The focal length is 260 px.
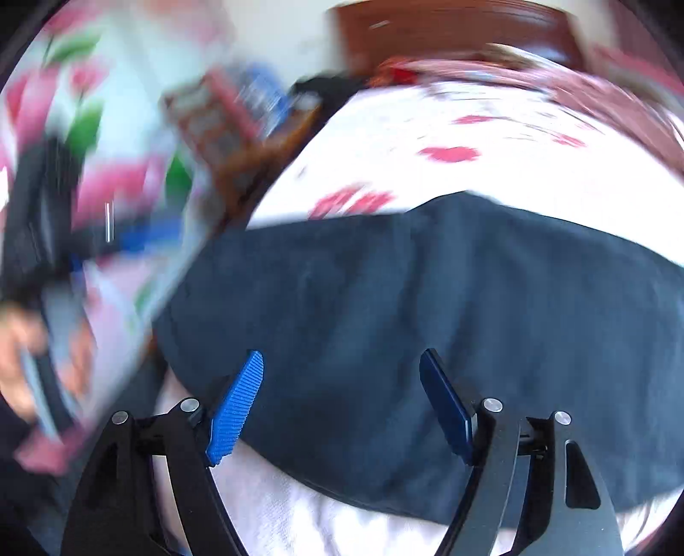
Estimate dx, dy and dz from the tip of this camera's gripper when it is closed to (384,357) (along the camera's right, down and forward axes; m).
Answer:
(0.024, 0.007, 0.028)

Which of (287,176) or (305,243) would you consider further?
(287,176)

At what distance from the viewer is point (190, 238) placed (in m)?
1.15

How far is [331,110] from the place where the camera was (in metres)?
1.15

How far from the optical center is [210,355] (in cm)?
18.0

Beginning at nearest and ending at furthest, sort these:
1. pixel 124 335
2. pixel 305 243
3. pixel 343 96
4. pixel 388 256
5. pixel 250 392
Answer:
1. pixel 250 392
2. pixel 388 256
3. pixel 305 243
4. pixel 124 335
5. pixel 343 96

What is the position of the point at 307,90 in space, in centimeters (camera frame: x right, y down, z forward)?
(-20.6, -114.4, 122.9)

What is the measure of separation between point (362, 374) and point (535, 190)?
0.29m

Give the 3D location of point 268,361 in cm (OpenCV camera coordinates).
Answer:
(-5.0, 5.0, 16.8)

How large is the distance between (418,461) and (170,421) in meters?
0.12

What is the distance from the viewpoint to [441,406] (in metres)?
0.08

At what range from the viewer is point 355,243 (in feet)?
0.70

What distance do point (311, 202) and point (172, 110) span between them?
3.035 feet

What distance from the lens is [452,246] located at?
0.19m

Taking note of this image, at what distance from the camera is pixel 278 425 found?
0.460ft

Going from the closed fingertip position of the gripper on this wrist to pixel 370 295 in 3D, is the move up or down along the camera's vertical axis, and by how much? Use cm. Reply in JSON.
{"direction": "up", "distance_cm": 3.0}

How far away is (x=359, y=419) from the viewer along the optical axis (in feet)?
0.45

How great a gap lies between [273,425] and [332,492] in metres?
0.05

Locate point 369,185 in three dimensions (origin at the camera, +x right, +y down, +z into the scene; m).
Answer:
(0.035, -0.132, 0.328)

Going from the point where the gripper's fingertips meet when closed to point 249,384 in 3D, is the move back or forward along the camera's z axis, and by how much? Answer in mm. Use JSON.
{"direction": "back", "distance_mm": 34}

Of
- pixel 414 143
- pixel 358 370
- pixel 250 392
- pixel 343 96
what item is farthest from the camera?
pixel 343 96

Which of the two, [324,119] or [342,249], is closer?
[342,249]

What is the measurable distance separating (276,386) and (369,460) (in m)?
0.07

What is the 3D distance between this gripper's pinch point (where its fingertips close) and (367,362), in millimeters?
32

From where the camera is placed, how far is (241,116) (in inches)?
36.67

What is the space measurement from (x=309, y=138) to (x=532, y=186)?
0.98 metres
